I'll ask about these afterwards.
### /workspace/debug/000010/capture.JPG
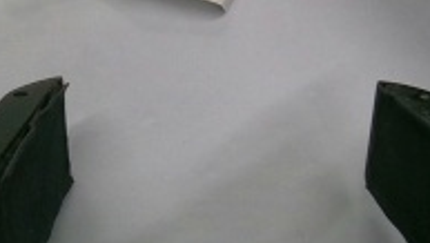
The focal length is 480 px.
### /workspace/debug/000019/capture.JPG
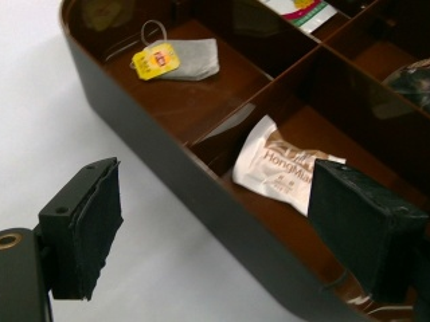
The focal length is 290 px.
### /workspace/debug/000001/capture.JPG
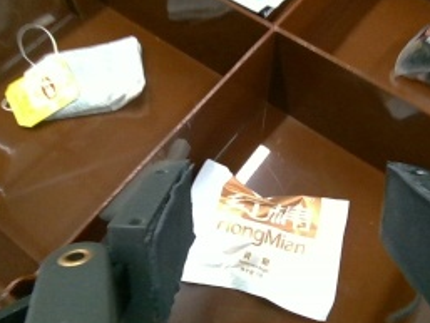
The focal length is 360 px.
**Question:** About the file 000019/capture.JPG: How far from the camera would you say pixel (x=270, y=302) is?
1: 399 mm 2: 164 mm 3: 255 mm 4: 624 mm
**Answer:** 2

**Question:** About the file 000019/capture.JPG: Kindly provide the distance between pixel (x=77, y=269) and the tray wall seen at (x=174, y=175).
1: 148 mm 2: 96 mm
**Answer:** 2

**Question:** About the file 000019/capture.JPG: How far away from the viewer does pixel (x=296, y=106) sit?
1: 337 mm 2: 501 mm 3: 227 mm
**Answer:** 3

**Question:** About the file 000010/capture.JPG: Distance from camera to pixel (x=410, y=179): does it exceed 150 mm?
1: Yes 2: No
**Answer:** 2

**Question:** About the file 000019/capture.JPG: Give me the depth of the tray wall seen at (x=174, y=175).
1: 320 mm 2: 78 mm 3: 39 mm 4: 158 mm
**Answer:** 4

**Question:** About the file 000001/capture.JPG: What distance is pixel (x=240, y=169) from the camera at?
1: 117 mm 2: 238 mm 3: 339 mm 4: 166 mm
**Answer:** 4

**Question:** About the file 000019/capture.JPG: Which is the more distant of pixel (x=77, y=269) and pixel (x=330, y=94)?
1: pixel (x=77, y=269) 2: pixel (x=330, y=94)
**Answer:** 2

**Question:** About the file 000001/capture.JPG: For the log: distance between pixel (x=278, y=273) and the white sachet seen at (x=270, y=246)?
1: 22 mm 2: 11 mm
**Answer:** 2

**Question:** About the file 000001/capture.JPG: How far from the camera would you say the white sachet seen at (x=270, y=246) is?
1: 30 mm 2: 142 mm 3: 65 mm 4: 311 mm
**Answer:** 2

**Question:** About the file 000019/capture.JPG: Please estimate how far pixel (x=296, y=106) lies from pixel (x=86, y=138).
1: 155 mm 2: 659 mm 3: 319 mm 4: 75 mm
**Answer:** 1

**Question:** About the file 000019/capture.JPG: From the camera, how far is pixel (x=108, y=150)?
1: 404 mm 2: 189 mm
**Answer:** 2

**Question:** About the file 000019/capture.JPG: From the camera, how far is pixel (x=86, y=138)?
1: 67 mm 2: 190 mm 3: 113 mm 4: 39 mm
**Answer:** 2

